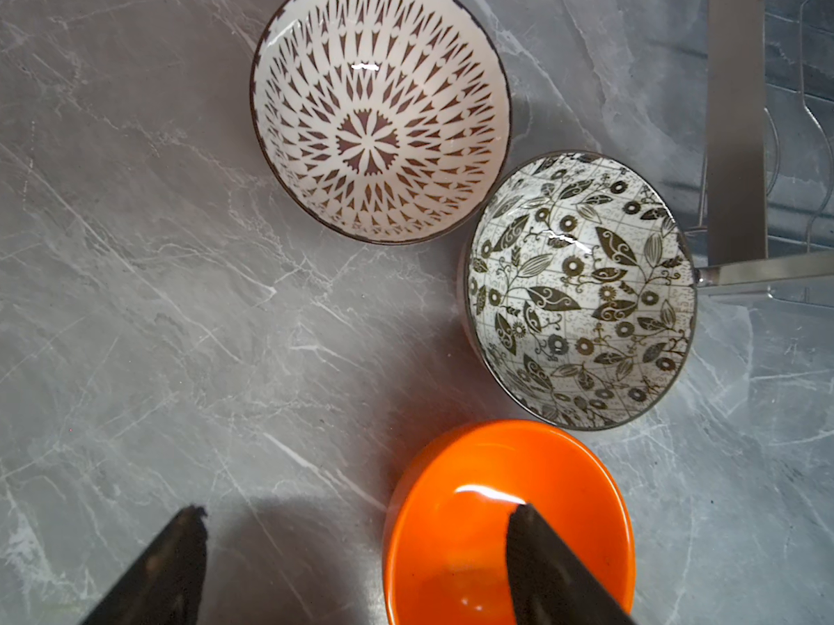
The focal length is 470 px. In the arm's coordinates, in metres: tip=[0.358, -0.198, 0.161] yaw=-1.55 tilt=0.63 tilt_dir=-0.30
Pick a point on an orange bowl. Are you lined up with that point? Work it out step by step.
Orange bowl: pixel (497, 464)
Spot straight below the gripper: (295, 413)
Offset right in the picture ≈ 0.090 m
Offset up in the picture ≈ -0.019 m
Picture right, in the arm's axes = (cos(yaw), sin(yaw)) = (cos(-1.55), sin(-1.55)) = (0.021, -1.000)
Picture up, in the arm's axes = (-sin(yaw), cos(yaw)) = (1.000, 0.021)
Move = offset right × picture right + offset up × picture up = 0.090 × (0.021, -1.000) + (-0.019) × (1.000, 0.021) = (-0.017, -0.090) m
New position = tip + move = (0.358, -0.198) + (-0.017, -0.090) = (0.341, -0.288) m
Length of the move = √((-0.017)² + (-0.090)²) = 0.092 m
Lined up (within 0.02 m)? 0.092 ≥ 0.02, so no
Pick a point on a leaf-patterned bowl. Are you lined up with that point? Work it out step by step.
Leaf-patterned bowl: pixel (576, 262)
Spot straight below the gripper: (295, 413)
Offset right in the picture ≈ 0.151 m
Offset up in the picture ≈ 0.073 m
Picture right, in the arm's axes = (cos(yaw), sin(yaw)) = (cos(-1.55), sin(-1.55)) = (0.021, -1.000)
Picture up, in the arm's axes = (-sin(yaw), cos(yaw)) = (1.000, 0.021)
Move = offset right × picture right + offset up × picture up = 0.151 × (0.021, -1.000) + 0.073 × (1.000, 0.021) = (0.076, -0.149) m
New position = tip + move = (0.358, -0.198) + (0.076, -0.149) = (0.434, -0.347) m
Length of the move = √(0.076² + (-0.149)²) = 0.167 m
Lined up (within 0.02 m)? 0.167 ≥ 0.02, so no
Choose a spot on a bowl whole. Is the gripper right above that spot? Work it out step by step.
Bowl whole: pixel (376, 78)
Spot straight below the gripper: (295, 413)
Offset right in the picture ≈ 0.037 m
Offset up in the picture ≈ 0.158 m
Picture right, in the arm's axes = (cos(yaw), sin(yaw)) = (cos(-1.55), sin(-1.55)) = (0.021, -1.000)
Picture up, in the arm's axes = (-sin(yaw), cos(yaw)) = (1.000, 0.021)
Move = offset right × picture right + offset up × picture up = 0.037 × (0.021, -1.000) + 0.158 × (1.000, 0.021) = (0.159, -0.034) m
New position = tip + move = (0.358, -0.198) + (0.159, -0.034) = (0.517, -0.232) m
Length of the move = √(0.159² + (-0.034)²) = 0.163 m
Lined up (within 0.02 m)? 0.163 ≥ 0.02, so no
